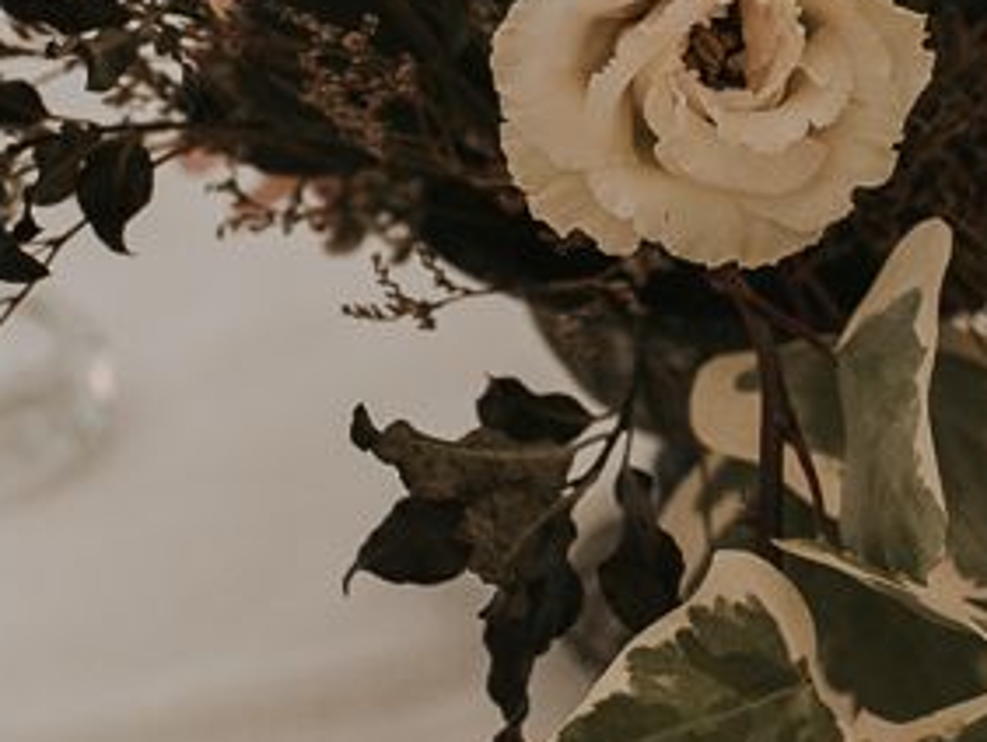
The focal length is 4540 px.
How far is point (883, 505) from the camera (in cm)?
80.3
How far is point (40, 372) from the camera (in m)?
1.041
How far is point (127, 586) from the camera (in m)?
0.978
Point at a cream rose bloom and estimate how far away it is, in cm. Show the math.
Pixel: (701, 71)
Edges: (491, 47), (918, 92)
Size in pixels = sqrt((918 - 491)**2 + (92 - 47)**2) = 429 px
Physical size ~ 7.2 cm
Depth = focal length * physical size / size in pixels = 4540 * 7.2 / 429 = 76.2 cm
